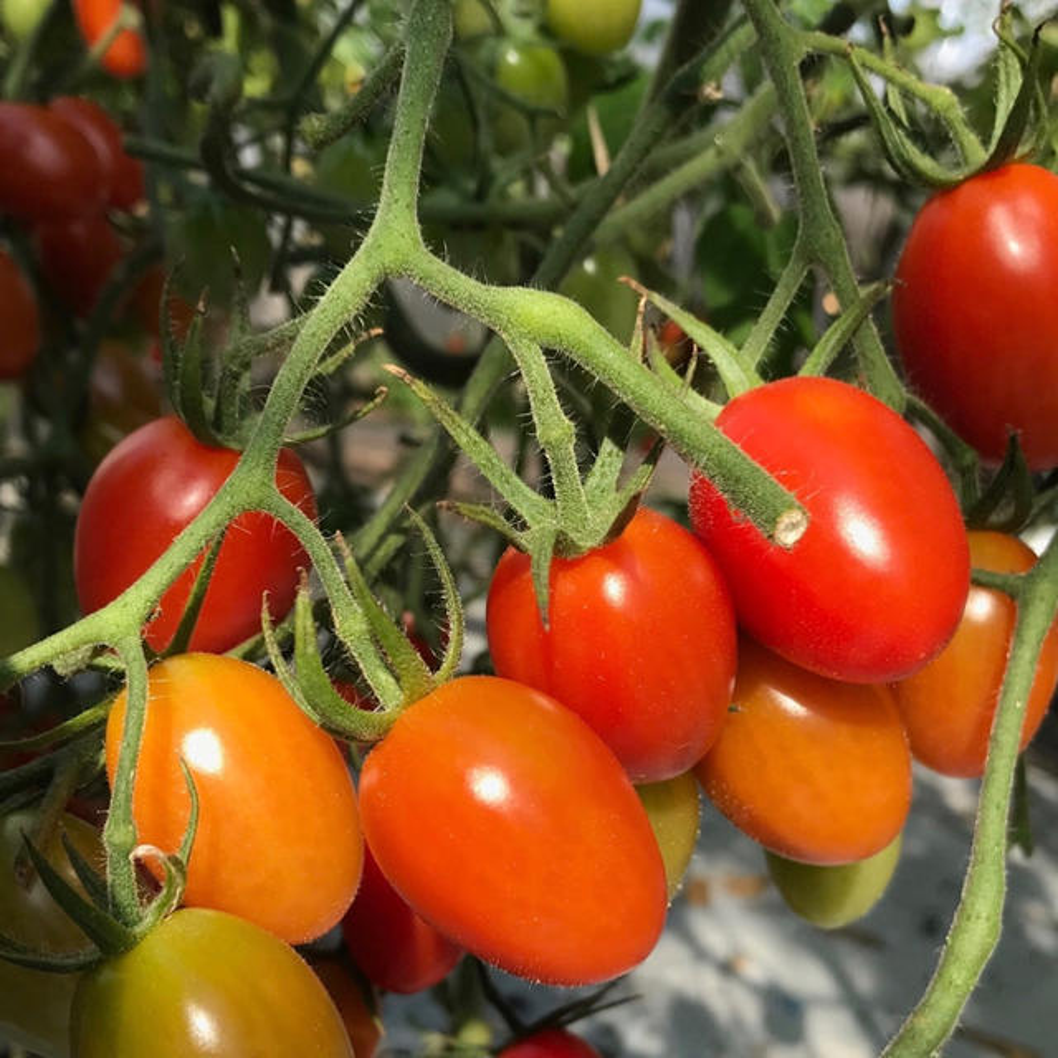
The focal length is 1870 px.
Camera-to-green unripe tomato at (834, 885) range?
291 mm

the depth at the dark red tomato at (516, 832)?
216 mm

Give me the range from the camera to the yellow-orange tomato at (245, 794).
218 mm

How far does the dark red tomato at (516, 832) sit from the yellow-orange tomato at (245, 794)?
32 mm

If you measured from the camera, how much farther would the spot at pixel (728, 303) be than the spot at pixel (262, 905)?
120 mm

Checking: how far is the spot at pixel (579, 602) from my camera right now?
228 mm

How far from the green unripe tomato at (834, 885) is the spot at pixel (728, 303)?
109 mm

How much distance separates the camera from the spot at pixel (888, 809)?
253 mm

